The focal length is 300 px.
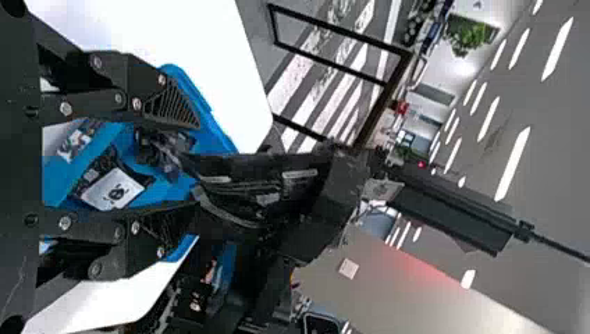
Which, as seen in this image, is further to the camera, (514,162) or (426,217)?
(514,162)

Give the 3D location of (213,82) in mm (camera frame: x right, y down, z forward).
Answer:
(-149, -152, 548)

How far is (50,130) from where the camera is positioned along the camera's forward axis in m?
0.331

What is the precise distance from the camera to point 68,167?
1.011ft

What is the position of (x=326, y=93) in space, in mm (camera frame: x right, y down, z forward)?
(387, -901, 3769)

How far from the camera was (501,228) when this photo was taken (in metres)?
1.694

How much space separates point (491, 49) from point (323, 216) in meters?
9.729

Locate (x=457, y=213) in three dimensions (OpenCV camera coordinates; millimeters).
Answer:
(959, 284, 1777)

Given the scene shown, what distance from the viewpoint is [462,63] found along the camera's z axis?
26.857ft

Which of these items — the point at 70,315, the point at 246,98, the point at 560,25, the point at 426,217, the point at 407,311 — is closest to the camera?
the point at 70,315

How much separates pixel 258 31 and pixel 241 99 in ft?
4.834

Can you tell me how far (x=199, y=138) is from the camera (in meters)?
0.531

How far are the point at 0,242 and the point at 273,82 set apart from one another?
8.005 ft

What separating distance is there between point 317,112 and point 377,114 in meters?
2.353

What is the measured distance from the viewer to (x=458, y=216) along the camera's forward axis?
5.816 feet

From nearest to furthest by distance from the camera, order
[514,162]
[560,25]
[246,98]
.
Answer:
[246,98] < [514,162] < [560,25]

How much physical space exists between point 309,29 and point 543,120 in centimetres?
387.4

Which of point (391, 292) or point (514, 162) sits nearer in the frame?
point (391, 292)

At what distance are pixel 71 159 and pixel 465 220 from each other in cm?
192.6

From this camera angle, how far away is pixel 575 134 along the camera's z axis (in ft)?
11.398

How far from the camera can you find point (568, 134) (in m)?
3.600

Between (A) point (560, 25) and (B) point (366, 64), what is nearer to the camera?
(B) point (366, 64)

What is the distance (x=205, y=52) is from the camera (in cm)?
49.4
